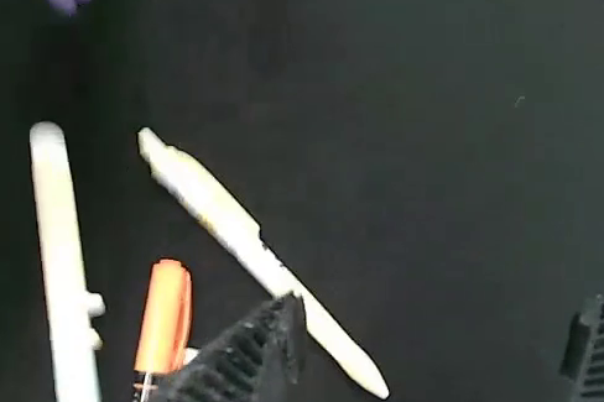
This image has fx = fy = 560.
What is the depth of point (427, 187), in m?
0.27
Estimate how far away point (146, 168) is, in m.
0.23
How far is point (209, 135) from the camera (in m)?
0.24
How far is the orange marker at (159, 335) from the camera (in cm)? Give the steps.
Actual span ≈ 1.7 cm
Opposite edges: (141, 332), (187, 340)
Span in the image = √((187 − 141)² + (340 − 332)²) = 47 px
Depth = focal length × actual span / span in the image = 560 × 1.7 / 47 = 20.3 cm
